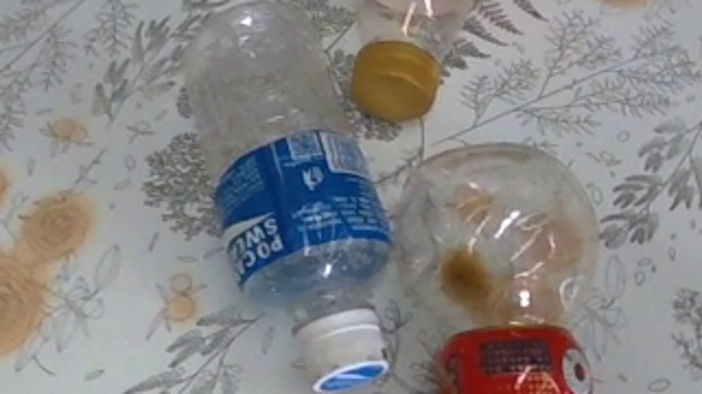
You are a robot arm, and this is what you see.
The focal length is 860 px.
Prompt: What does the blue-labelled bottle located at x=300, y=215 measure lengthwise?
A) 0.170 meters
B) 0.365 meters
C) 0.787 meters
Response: A

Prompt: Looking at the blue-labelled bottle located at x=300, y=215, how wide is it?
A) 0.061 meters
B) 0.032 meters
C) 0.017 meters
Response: A

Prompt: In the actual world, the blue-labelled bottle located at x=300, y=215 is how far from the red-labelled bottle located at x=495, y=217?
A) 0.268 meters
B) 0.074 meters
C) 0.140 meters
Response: B

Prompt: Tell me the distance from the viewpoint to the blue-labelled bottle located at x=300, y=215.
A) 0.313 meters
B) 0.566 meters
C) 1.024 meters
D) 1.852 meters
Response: A

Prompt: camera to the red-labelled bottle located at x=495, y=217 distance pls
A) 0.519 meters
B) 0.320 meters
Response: B

